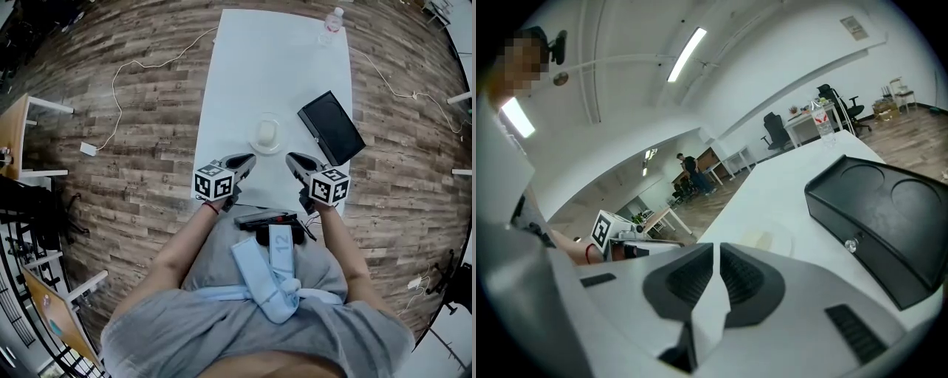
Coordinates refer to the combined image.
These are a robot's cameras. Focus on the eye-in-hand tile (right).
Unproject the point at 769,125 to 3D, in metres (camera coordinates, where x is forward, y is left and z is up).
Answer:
(2.366, -1.338, 1.547)

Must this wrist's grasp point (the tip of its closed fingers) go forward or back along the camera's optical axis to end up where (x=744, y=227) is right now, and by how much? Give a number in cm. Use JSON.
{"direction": "forward", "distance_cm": 21.6}

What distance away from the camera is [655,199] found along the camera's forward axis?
4838 mm

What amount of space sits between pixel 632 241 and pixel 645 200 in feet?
17.740

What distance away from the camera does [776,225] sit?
0.247 m

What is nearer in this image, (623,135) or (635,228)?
(635,228)

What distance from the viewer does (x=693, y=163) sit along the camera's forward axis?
11.367ft

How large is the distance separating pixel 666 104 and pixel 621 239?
396.2cm

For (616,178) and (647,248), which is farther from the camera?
(616,178)

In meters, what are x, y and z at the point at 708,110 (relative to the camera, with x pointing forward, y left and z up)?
(3.027, 0.207, 2.426)

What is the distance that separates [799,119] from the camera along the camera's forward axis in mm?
1492

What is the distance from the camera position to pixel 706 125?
3426 mm

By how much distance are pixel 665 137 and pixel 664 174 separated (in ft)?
9.061

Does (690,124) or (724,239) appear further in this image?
(690,124)

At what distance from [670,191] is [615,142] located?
3.459m

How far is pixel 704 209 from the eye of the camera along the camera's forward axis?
9.631ft

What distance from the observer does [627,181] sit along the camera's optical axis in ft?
14.228

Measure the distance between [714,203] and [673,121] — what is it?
8.515ft

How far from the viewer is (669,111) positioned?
2.791 meters

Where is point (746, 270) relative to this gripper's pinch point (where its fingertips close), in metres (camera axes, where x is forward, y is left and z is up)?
(-0.039, -0.029, -0.006)

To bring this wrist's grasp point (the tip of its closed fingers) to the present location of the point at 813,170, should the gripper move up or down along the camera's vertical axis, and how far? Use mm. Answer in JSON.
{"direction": "up", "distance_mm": 119}

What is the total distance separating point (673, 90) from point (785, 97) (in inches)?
114.73

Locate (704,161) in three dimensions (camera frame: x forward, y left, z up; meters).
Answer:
(4.147, 0.422, 1.046)

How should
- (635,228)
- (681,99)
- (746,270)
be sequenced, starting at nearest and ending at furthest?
(746,270) → (635,228) → (681,99)

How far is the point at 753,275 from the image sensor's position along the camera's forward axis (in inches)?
2.39

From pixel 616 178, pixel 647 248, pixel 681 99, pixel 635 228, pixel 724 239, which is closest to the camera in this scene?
pixel 647 248

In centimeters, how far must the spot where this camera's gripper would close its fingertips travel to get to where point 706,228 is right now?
199.8
